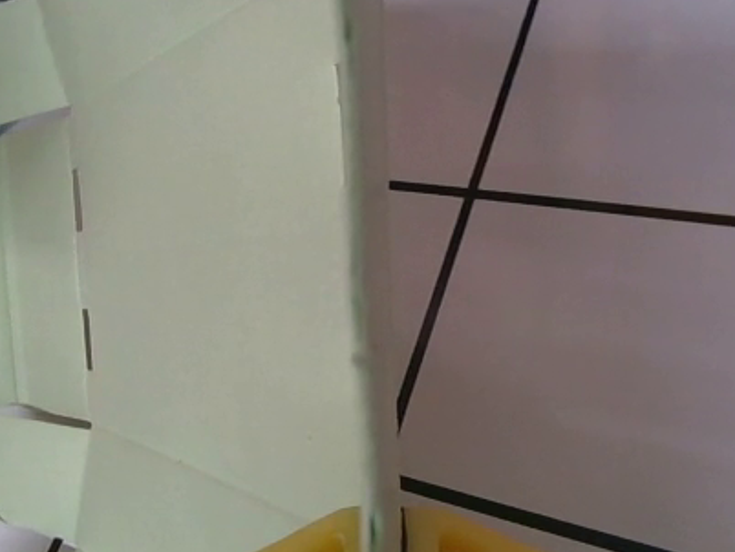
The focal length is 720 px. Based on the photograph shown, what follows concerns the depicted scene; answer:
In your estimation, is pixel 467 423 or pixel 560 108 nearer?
pixel 467 423

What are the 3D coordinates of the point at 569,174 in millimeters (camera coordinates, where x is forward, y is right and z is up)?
(239, 67, 34)

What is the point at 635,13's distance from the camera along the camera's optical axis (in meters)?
0.263

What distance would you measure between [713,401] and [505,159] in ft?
0.345

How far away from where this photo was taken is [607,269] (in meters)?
0.218

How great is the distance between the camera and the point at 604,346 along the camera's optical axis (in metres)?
0.207

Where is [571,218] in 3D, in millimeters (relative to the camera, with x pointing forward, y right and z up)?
(231, 65, 18)

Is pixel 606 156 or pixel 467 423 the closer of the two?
pixel 467 423

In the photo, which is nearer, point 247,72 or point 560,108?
point 247,72

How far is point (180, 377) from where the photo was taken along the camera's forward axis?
17.9cm

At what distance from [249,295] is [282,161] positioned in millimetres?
30

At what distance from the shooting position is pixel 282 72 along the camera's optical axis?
0.132 metres

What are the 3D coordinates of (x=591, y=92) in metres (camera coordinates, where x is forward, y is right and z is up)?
(0.252, 0.079, 0.064)

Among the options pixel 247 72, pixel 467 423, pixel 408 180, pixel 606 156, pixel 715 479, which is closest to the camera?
pixel 247 72

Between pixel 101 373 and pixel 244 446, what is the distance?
0.088 metres

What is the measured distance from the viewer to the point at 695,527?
0.581 ft

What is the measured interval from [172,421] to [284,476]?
0.053 m

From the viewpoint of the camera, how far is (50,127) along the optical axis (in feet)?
0.773

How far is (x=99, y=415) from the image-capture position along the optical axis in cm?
22.8

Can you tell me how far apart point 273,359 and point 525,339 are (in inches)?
3.84

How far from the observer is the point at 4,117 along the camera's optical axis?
0.772 feet

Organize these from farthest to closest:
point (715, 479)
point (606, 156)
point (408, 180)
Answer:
point (408, 180) > point (606, 156) > point (715, 479)
